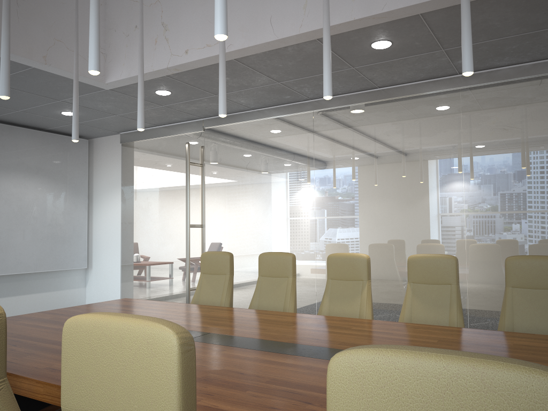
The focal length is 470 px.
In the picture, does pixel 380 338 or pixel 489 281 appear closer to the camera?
pixel 380 338

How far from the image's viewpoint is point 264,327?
3591 millimetres

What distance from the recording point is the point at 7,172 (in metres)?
7.82

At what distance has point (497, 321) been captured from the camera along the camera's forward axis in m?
5.47

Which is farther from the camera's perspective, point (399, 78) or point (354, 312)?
point (399, 78)

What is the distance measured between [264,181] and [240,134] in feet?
2.91

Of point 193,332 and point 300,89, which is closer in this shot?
point 193,332

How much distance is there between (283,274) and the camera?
4927 millimetres

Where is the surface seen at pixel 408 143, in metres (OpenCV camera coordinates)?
(1.73, -0.79, 6.09)

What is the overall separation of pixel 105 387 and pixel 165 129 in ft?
24.4

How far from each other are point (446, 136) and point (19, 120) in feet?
21.7

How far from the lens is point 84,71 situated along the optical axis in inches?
223

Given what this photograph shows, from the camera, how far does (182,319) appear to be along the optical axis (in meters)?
3.96

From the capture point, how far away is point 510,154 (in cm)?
548

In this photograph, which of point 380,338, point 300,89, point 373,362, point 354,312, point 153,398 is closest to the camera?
point 373,362

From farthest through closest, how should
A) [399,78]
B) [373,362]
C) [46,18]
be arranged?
[399,78]
[46,18]
[373,362]

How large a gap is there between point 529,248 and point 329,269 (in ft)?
7.97

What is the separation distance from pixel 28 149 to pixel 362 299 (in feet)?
21.4

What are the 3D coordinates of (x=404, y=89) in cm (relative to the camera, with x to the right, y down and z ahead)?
(168, -150, 612)

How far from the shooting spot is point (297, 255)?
22.5ft

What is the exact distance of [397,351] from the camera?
0.85 meters

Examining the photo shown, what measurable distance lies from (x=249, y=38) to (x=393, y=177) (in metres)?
2.63

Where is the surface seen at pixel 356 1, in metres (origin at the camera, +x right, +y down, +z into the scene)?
(0.73, -1.81, 4.21)
